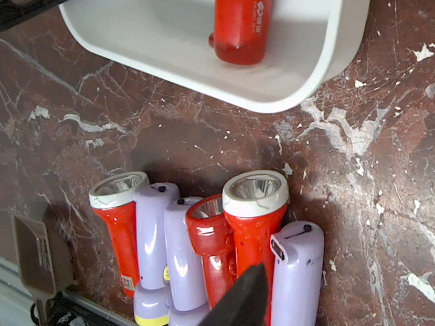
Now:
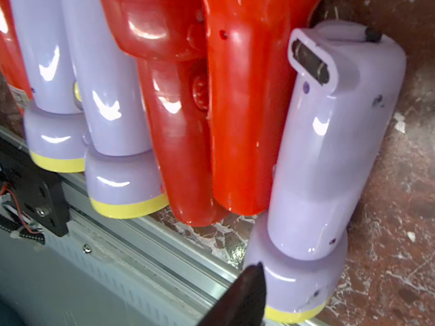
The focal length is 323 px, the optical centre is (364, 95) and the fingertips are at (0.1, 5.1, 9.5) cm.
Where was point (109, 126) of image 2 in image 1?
[183, 293]
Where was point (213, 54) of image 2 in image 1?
[237, 252]
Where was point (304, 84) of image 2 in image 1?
[277, 259]
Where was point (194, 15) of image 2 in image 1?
[228, 232]
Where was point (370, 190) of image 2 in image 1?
[327, 307]
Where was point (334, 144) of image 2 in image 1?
[293, 287]
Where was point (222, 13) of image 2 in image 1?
[241, 236]
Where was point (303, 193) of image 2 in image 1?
[284, 313]
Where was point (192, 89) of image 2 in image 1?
[228, 266]
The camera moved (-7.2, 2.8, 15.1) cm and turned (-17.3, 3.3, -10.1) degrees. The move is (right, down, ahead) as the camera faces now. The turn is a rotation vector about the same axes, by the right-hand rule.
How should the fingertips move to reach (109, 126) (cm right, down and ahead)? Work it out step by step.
Match in image 1: (183, 293)
Lens distortion: small
Corrected for the turn = (183, 293) rotated by (17.3, -3.3, 10.1) degrees = (158, 150)
Disparity in x = 158 − 109 = 49 px
Pixels from centre = 158 − 364 = -206 px
Depth = (focal length × move right − pixels from centre × move ahead) ÷ disparity = (323 × (-7.2) − (-206) × 15.1) ÷ 49 = (-2325.6 − (-3110.6)) ÷ 49 = 785 ÷ 49 = 16.0 cm
Right of the camera = (x − centre x) × depth ÷ focal length = (109 − 364) × 16.0 ÷ 323 = -12.6 cm
Down from the camera = (y − centre y) × depth ÷ focal length = (126 − 95) × 16.0 ÷ 323 = 1.5 cm
From the fingertips = (right, down, depth) − fingertips = (-12.6, 1.5, 16.0) − (0.1, 5.1, 9.5) = (-12.7, -3.6, 6.5) cm
Between the fingers? no
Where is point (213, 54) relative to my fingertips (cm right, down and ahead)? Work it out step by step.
Match in image 1: (237, 252)
Lens distortion: small, but non-square pixels can throw off triangulation
Depth by eye ≈ 11.1 cm
Right of the camera = (x − centre x) × depth ÷ focal length = (213 − 364) × 11.1 ÷ 323 = -5.2 cm
Down from the camera = (y − centre y) × depth ÷ focal length = (54 − 95) × 11.1 ÷ 323 = -1.4 cm
From the fingertips = (right, down, depth) − fingertips = (-5.2, -1.4, 11.1) − (0.1, 5.1, 9.5) = (-5.3, -6.5, 1.6) cm
Between the fingers? no
